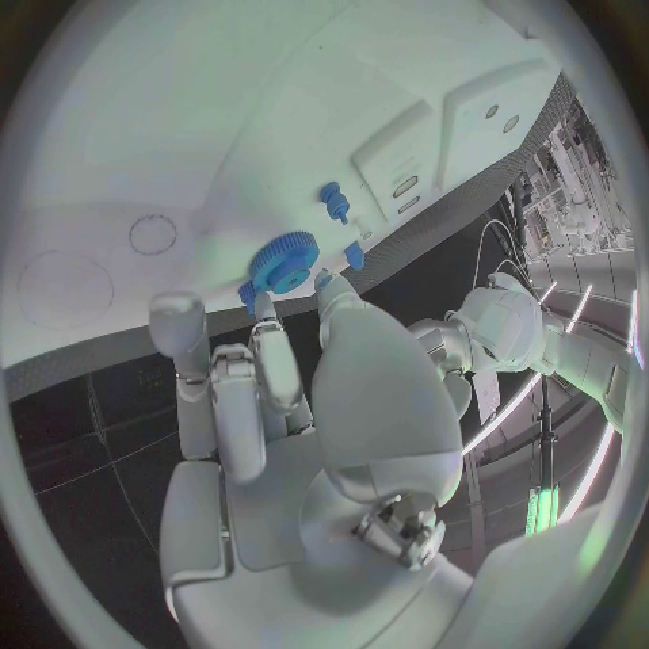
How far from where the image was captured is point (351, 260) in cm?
20.9

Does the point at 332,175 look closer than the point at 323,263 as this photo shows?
Yes

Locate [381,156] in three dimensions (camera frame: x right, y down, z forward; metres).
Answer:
(0.033, -0.078, 0.086)

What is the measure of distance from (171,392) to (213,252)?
69.0cm

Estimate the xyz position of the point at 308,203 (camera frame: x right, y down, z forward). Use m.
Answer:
(-0.010, -0.064, 0.110)

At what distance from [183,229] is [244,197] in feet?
0.11

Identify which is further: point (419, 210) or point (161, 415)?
point (161, 415)

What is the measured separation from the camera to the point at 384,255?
340 mm

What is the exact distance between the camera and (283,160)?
72 millimetres

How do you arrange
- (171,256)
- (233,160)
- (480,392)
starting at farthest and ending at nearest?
(480,392)
(171,256)
(233,160)

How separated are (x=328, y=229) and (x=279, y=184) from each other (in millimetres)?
75

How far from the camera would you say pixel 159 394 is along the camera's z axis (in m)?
0.47

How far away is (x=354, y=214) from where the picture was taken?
0.498 feet

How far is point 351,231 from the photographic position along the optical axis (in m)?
0.18

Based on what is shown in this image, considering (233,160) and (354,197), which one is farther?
(354,197)

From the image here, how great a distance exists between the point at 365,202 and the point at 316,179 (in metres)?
0.06

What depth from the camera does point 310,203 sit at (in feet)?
0.37

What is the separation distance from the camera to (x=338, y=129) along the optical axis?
6.8cm

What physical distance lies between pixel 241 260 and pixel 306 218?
0.05 meters

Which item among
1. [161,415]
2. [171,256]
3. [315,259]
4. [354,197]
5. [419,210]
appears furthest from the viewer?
[161,415]

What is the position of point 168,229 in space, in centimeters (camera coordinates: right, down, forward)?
(-7.4, -3.7, 6.3)

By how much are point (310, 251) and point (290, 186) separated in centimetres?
5.8

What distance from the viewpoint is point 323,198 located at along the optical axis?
10.8cm
